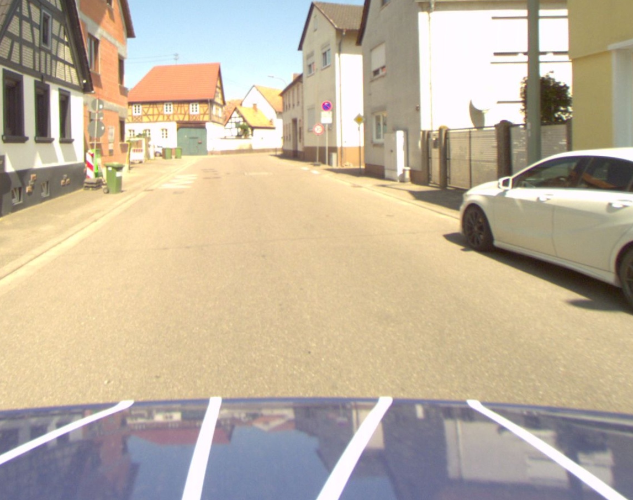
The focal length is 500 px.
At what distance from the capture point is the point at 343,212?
11.5 m

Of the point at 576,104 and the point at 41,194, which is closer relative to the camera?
the point at 576,104

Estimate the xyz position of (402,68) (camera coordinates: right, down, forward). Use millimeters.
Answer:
(2912, -6357, 17674)

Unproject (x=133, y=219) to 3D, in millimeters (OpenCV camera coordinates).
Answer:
(-4042, -623, 10617)

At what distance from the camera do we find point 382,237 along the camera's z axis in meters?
8.87

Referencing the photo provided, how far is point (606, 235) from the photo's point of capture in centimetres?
526

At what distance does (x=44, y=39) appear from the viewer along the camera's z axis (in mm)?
11370

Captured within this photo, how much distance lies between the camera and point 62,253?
7514 mm

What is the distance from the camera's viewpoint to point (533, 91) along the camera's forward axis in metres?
10.1

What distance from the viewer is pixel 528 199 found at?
21.8 ft

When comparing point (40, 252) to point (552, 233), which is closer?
point (552, 233)

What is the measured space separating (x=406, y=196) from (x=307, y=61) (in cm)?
2219

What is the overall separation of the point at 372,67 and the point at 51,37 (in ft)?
44.8

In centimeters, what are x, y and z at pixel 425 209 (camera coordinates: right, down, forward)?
(238, -101, 1238)

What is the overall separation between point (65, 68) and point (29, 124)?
3.29 metres

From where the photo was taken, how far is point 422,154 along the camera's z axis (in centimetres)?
1672

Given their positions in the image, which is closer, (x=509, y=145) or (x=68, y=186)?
(x=509, y=145)

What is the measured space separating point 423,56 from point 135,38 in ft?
48.2

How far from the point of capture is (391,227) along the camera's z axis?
9.88 meters

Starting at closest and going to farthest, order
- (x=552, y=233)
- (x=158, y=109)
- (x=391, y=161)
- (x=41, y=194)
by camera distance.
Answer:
(x=552, y=233) → (x=41, y=194) → (x=391, y=161) → (x=158, y=109)

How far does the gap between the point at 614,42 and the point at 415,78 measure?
8703mm

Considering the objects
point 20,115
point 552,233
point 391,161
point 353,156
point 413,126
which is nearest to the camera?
point 552,233

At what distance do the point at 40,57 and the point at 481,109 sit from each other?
42.8ft
